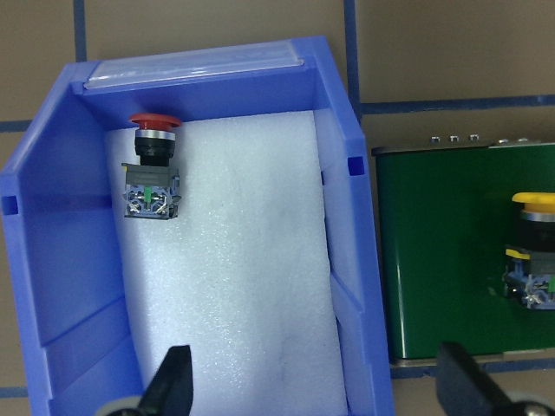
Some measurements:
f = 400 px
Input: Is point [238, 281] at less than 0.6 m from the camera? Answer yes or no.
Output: yes
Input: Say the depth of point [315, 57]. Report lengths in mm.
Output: 288 mm
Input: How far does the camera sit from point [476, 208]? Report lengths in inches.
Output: 11.4 in
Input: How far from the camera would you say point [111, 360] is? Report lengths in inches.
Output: 12.0 in
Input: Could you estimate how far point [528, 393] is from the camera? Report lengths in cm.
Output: 37.0 cm
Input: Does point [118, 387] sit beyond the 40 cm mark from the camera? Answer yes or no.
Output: no
